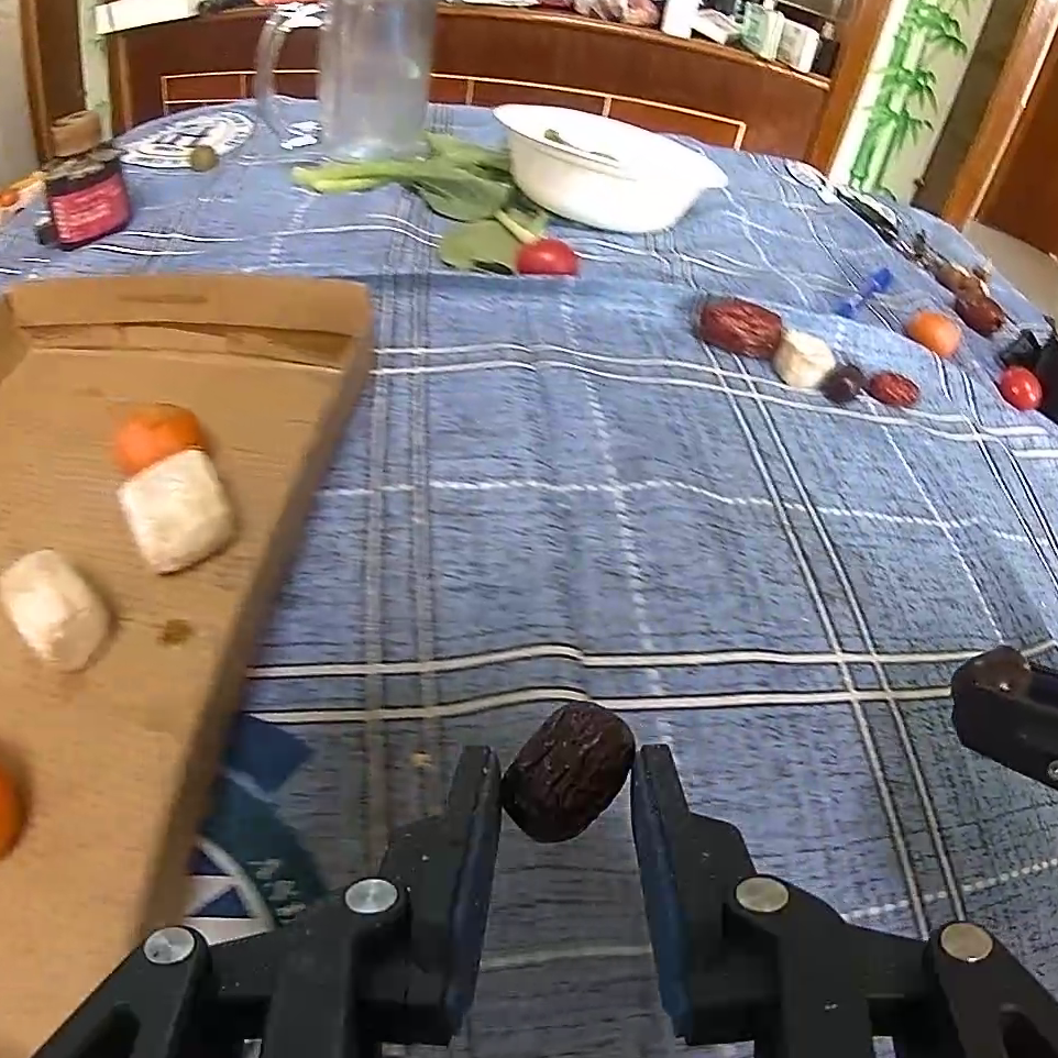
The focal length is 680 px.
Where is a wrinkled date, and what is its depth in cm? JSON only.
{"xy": [572, 762], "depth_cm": 11.8}
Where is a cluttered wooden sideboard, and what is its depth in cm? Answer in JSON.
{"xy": [707, 92], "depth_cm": 76.1}
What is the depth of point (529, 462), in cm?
24.6
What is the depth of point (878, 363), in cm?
34.9
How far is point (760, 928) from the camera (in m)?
0.068
